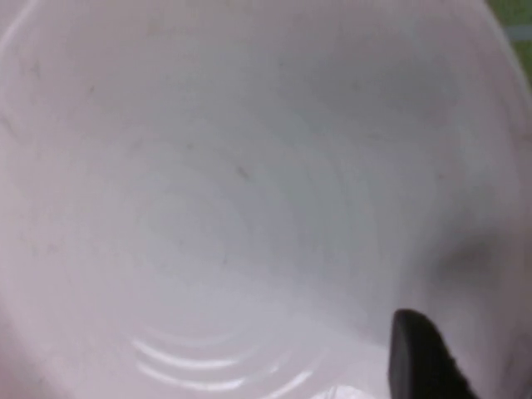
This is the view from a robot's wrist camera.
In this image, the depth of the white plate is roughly 6in.
